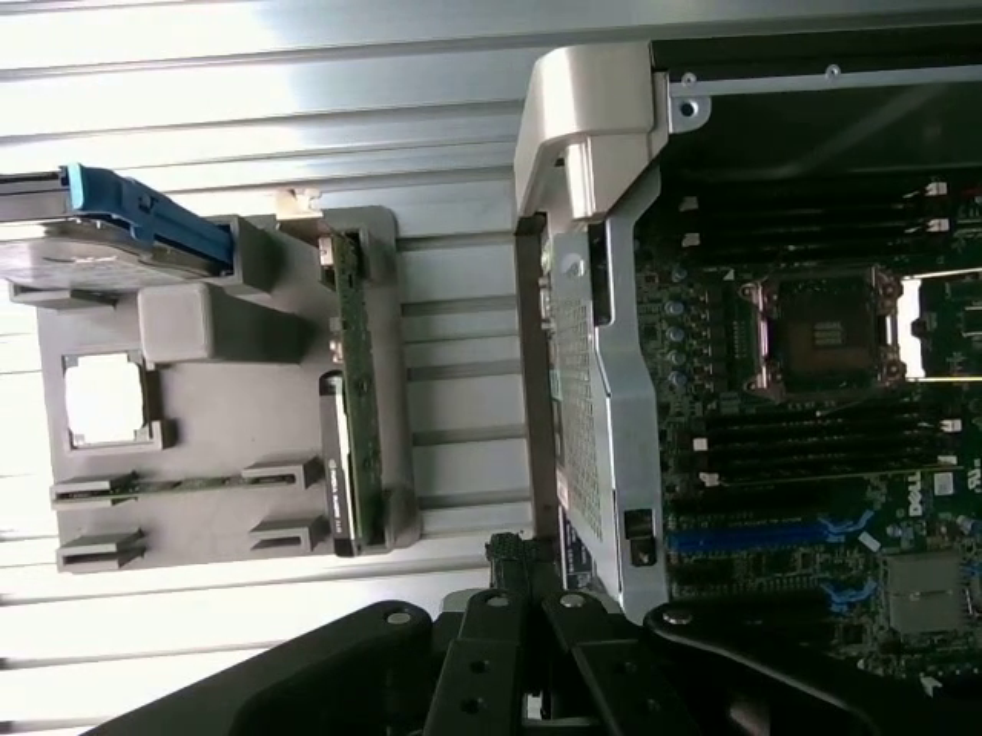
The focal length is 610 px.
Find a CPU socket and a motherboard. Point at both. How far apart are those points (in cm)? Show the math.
CPU socket: at (823, 344), depth ≈ 35.5 cm
Motherboard: at (809, 310), depth ≈ 35.4 cm
Difference across the image ≈ 2.2 cm
Depth difference = 35.5 - 35.4 = 0.1 cm
Distance = sqrt(difference across the image^2 + depth difference^2) = sqrt(2.2^2 + 0.1^2) = 2.2 cm
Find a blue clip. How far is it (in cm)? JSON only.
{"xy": [103, 195], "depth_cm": 21.1}
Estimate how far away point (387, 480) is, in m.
0.365
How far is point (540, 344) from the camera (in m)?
0.355
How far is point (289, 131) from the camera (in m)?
0.365
